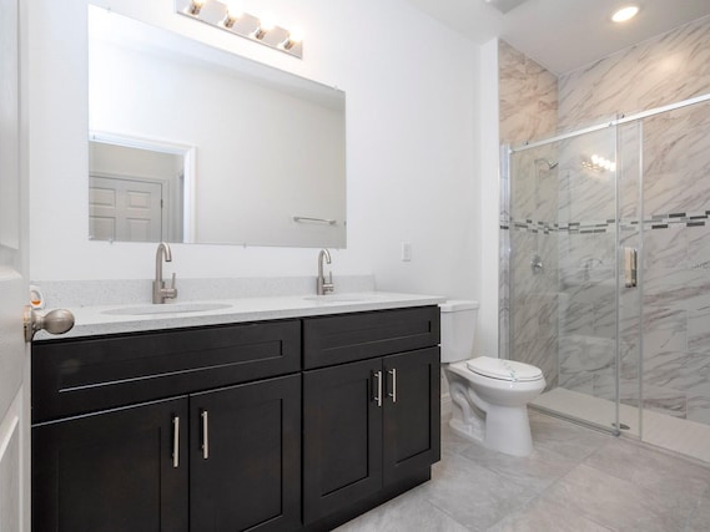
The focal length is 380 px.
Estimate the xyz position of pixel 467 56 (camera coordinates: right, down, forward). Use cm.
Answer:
(80, -150, 278)

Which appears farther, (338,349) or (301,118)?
(301,118)

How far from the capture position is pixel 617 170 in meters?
2.52

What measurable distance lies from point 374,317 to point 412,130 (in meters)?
1.42

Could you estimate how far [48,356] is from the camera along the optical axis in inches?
35.3

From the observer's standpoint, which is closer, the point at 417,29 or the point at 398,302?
the point at 398,302

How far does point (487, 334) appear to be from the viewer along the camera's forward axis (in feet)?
9.15

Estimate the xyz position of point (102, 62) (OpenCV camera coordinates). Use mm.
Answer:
(-959, -773, 1426)

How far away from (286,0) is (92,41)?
0.92 m

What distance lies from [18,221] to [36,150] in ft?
3.35

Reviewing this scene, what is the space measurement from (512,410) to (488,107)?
204cm

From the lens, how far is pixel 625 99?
2929mm

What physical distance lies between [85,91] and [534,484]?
2470 millimetres

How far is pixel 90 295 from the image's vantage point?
4.50 feet

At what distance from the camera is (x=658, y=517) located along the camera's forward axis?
156 centimetres

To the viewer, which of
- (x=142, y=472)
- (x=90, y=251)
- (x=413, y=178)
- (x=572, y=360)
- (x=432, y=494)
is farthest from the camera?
(x=572, y=360)

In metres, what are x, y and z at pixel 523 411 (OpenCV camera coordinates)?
(0.89, 0.77, 2.07)

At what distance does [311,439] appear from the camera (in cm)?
132

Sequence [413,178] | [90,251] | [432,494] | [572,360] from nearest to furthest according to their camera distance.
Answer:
[90,251] → [432,494] → [413,178] → [572,360]

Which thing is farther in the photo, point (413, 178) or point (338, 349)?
point (413, 178)

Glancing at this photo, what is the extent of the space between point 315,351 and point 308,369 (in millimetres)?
63

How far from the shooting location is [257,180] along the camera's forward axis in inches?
71.2

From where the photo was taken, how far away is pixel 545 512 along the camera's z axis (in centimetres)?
157
